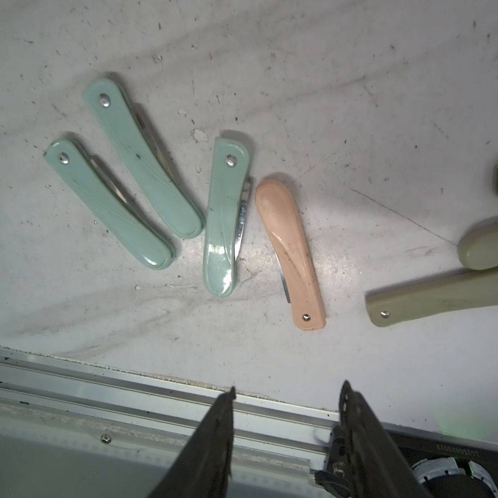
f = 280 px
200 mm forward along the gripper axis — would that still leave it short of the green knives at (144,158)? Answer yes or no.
no

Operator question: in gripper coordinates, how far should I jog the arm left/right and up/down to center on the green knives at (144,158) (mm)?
left by 89 mm; up by 58 mm

